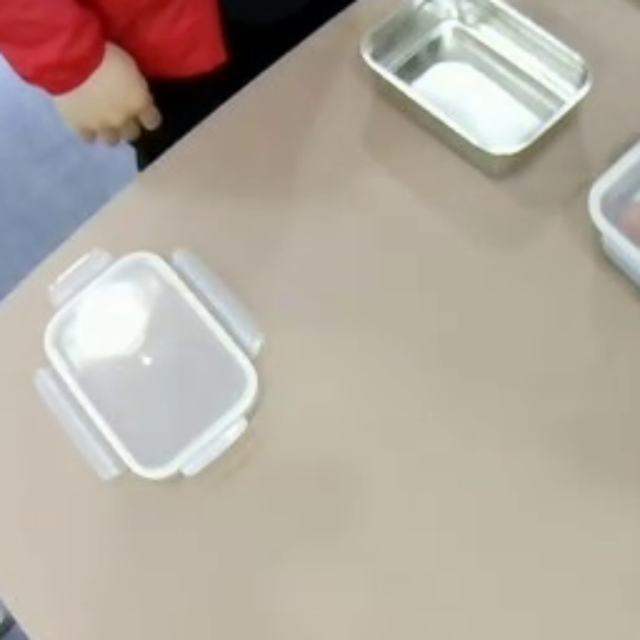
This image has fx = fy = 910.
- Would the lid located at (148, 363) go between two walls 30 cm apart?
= yes
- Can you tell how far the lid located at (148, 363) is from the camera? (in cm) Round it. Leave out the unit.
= 73
